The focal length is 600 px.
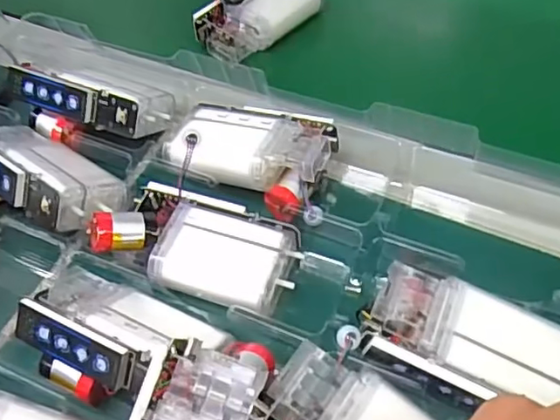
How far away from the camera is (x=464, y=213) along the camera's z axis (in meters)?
0.30

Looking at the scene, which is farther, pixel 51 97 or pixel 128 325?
pixel 51 97

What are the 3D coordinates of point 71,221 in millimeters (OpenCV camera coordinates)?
(-89, 5, 256)

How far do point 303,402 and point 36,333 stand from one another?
0.339 feet

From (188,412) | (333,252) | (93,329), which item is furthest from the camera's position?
(333,252)

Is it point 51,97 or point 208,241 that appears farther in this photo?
point 51,97

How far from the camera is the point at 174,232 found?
0.863 ft

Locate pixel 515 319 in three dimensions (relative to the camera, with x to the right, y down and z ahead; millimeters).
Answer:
(91, 42, 231)

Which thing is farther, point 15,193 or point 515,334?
point 15,193

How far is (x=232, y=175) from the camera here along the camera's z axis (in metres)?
0.28

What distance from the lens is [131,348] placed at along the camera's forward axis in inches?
8.44

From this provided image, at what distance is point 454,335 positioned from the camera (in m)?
0.22

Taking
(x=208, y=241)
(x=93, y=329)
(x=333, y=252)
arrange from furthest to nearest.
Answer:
(x=333, y=252) > (x=208, y=241) > (x=93, y=329)

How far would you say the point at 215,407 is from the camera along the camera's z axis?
7.38 inches

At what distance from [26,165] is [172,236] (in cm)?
7.2

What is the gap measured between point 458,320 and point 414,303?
1.7cm

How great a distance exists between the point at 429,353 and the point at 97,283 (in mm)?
136

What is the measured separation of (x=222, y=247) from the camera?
0.851 feet

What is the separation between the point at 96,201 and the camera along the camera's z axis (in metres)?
0.27

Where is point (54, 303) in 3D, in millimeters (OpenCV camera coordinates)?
(-87, 36, 230)

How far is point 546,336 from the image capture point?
0.23m
